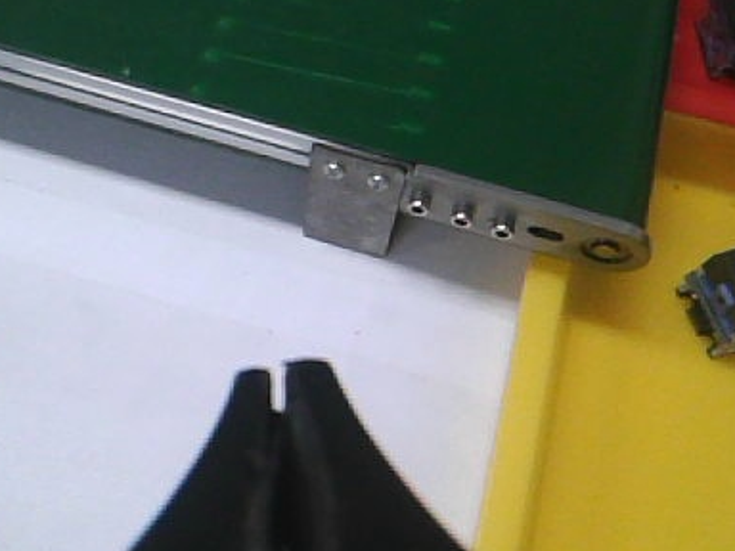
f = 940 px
depth at the spot at column 267, row 322 = 36 cm
distance between the spot at column 267, row 322 and the spot at column 406, row 467 = 7 cm
farther of the spot at column 236, row 146 and the spot at column 711, row 27 = the spot at column 711, row 27
straight-line distance the spot at column 481, row 511 to the spot at column 711, row 27 = 24 cm
camera-to-spot at column 406, row 467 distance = 34 cm
point-to-point distance the spot at column 236, row 146–the spot at column 592, row 44 = 13 cm
the spot at column 481, row 511 depth from viewpoint = 31 cm
